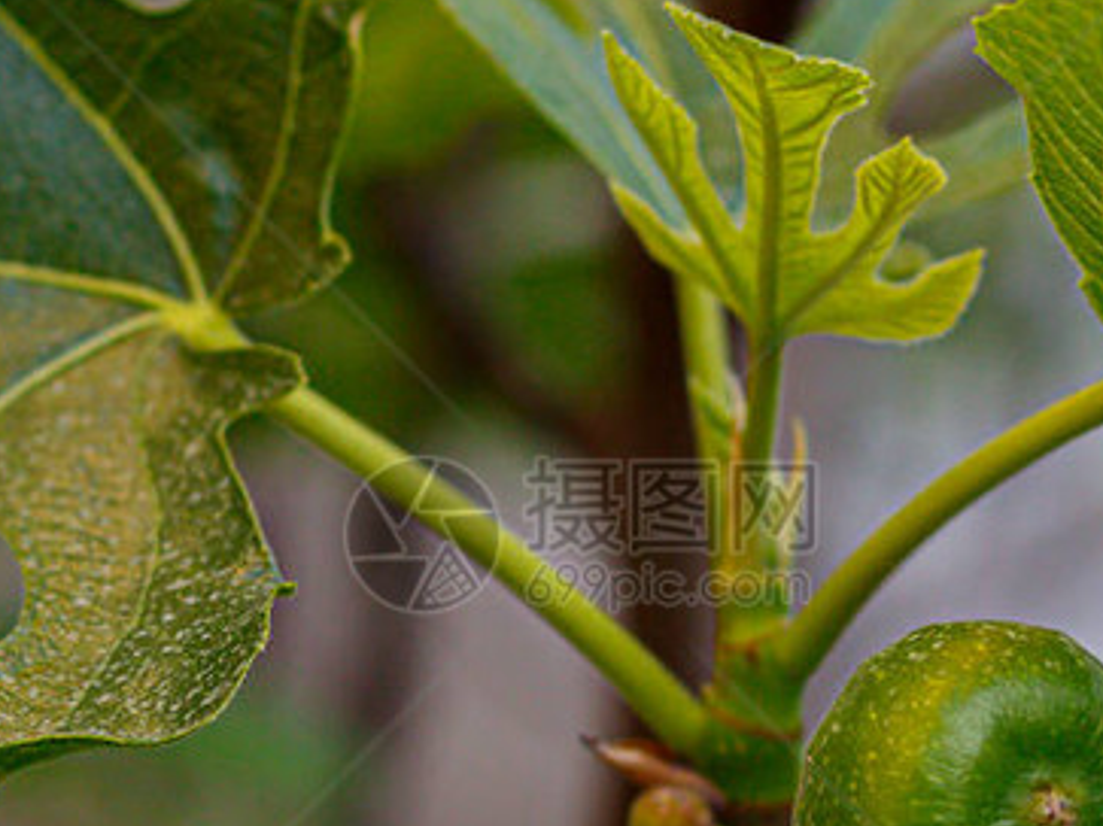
Input: What's the spatial distance between the small young leaf at <785, 198> and the leaf stem at <505, 563> in cm? Leave out the unit.
Output: 3.2
Input: Tell me the distance between the camera and the unripe fig at <979, 809>. Report lengths in cm. Leave out the unit.
Output: 18.6
Input: Which lies at a shorter distance from the camera: the spot at pixel <894, 22> or the leaf stem at <505, 563>?
Output: leaf stem at <505, 563>
